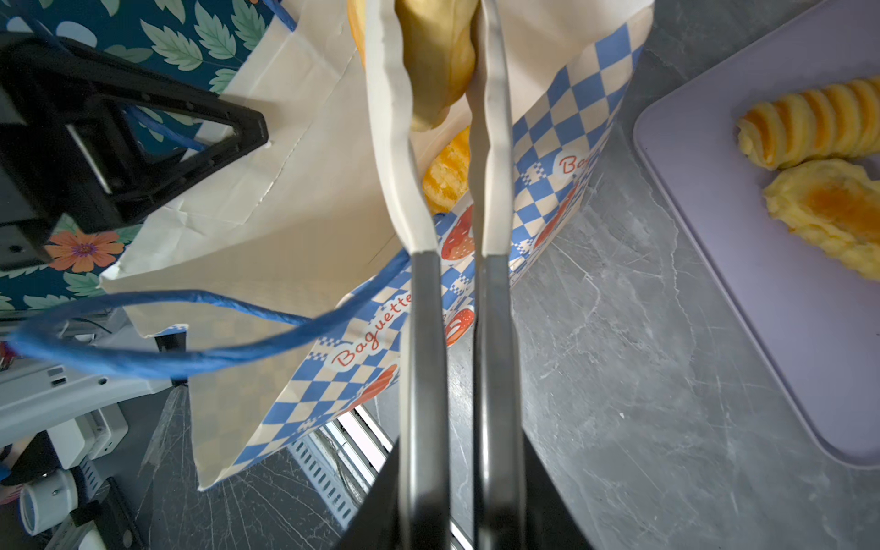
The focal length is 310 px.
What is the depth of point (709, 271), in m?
0.330
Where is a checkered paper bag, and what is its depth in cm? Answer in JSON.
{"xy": [285, 190], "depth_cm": 21.4}
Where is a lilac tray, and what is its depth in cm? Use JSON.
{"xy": [762, 310], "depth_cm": 31.5}
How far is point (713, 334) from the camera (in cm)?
32.7
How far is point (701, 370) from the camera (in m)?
0.328
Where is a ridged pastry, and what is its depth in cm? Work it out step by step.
Position in the image: (809, 124)
Edge pixels: (805, 90), (816, 159)
Span in pixels = √((816 − 805)² + (159 − 90)²) = 70 px
Actual span ≈ 6.3 cm
Distance = focal length × actual span / span in pixels = 310 × 6.3 / 70 = 27.9 cm
